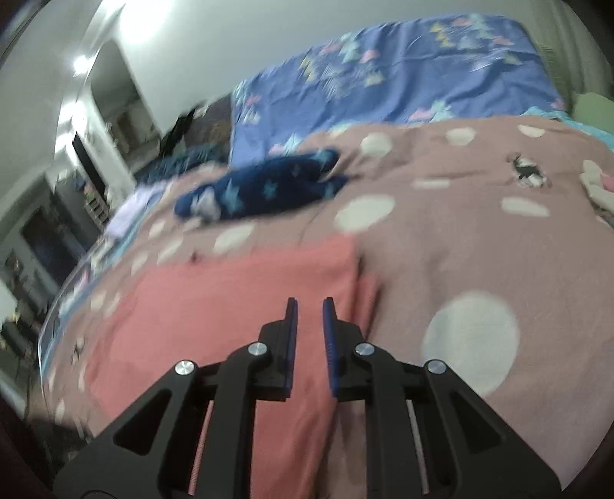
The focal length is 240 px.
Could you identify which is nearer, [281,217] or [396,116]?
[281,217]

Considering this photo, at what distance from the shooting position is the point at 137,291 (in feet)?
1.082

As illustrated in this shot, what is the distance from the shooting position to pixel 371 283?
6.88 inches

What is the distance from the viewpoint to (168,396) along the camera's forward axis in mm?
54

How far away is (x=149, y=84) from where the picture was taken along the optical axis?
50.41 inches

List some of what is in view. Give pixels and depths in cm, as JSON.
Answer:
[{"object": "navy star-print garment", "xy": [265, 188], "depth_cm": 35.5}, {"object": "dusty-pink blanket", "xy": [480, 238], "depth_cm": 17.1}, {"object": "salmon-pink cloth", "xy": [230, 299], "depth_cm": 23.2}]

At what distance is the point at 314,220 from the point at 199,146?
1.249 metres

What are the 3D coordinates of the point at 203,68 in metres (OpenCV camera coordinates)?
(-0.671, -1.118, 1.093)

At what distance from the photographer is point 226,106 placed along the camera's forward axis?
1.055 m

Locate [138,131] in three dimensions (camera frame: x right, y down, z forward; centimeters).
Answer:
(-299.9, -195.1, 302.5)

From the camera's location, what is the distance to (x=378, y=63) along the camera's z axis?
2.230ft

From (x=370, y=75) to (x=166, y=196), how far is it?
891 millimetres

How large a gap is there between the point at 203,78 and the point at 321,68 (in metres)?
0.888

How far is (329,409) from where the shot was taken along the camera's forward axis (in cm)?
11.3

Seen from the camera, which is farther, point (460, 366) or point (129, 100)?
point (129, 100)

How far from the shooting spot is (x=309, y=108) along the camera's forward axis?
34.18 inches

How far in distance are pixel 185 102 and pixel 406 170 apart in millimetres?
1651

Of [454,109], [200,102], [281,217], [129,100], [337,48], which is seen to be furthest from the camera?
[129,100]
